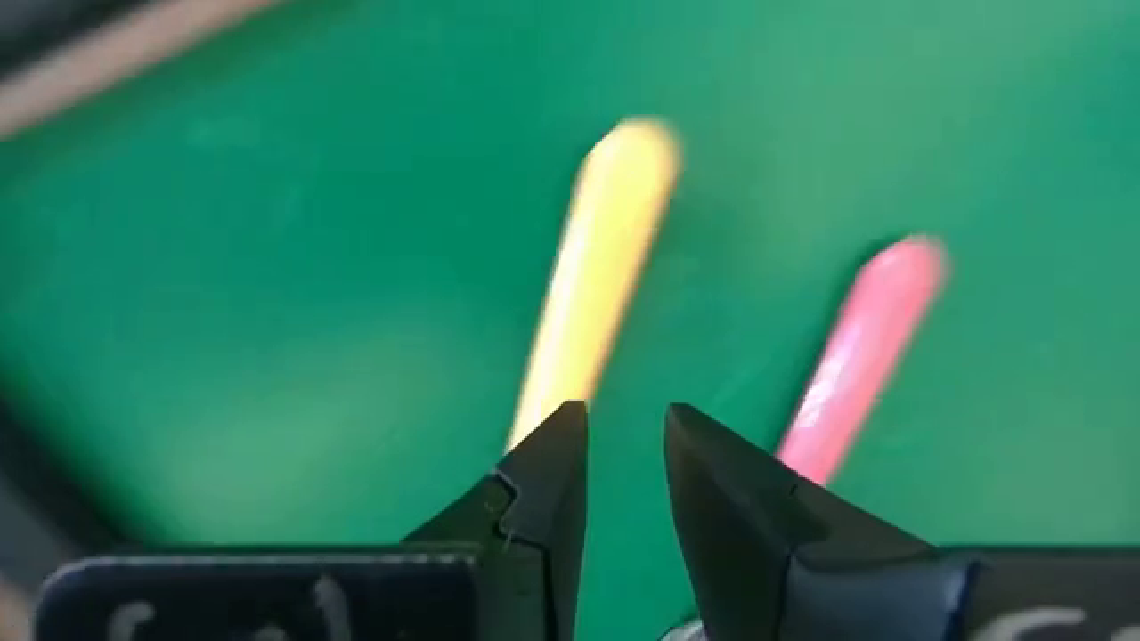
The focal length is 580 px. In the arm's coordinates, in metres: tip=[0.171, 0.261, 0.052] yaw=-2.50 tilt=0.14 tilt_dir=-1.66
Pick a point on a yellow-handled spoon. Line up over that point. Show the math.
Yellow-handled spoon: pixel (594, 267)
Going straight down, the gripper lands at: (590, 340)
Offset right in the picture ≈ 0.001 m
Offset up in the picture ≈ 0.022 m
Picture right, in the arm's axes = (cos(yaw), sin(yaw)) = (cos(-2.50), sin(-2.50)) = (-0.801, -0.598)
Picture up, in the arm's axes = (-sin(yaw), cos(yaw)) = (0.598, -0.801)
Move = offset right · picture right + offset up · picture up = 0.001 · (-0.801, -0.598) + 0.022 · (0.598, -0.801) = (0.012, -0.018) m
Goal = tip + move = (0.171, 0.261) + (0.012, -0.018) = (0.183, 0.243) m
Length of the move = √(0.012² + (-0.018)²) = 0.022 m
Lined up to begin with (within 0.02 m)? 0.022 ≥ 0.02, so no
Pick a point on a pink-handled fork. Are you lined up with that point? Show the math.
Pink-handled fork: pixel (864, 348)
Going straight down, the gripper lands at: (590, 340)
Offset right in the picture ≈ 0.083 m
Offset up in the picture ≈ -0.004 m
Picture right, in the arm's axes = (cos(yaw), sin(yaw)) = (cos(-2.50), sin(-2.50)) = (-0.801, -0.598)
Picture up, in the arm's axes = (-sin(yaw), cos(yaw)) = (0.598, -0.801)
Move = offset right · picture right + offset up · picture up = 0.083 · (-0.801, -0.598) + (-0.004) · (0.598, -0.801) = (-0.069, -0.046) m
Goal = tip + move = (0.171, 0.261) + (-0.069, -0.046) = (0.102, 0.215) m
Length of the move = √((-0.069)² + (-0.046)²) = 0.083 m
Lined up (within 0.02 m)? 0.083 ≥ 0.02, so no
